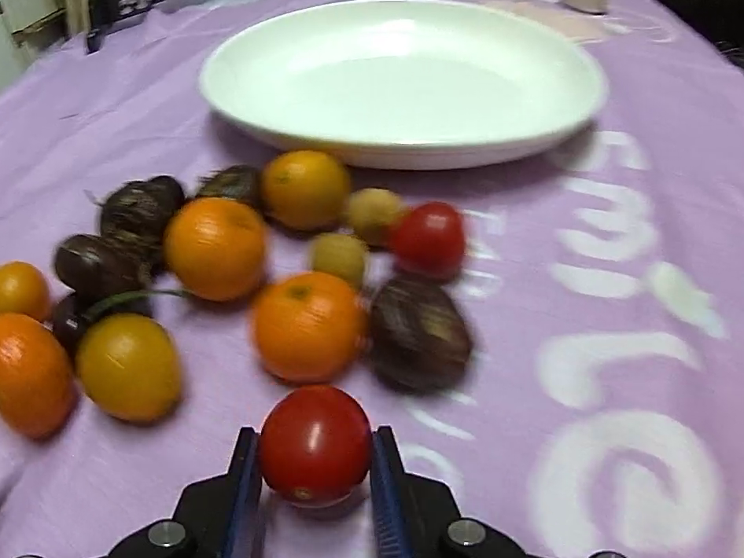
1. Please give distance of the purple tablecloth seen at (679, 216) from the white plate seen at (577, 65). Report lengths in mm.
About 132 millimetres.
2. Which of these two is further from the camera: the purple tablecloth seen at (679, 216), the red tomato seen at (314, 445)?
The purple tablecloth.
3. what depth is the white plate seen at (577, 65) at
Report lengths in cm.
About 25.6 centimetres.
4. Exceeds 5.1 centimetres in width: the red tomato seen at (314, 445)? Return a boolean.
False
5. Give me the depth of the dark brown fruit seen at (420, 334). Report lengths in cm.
About 14.7 centimetres.
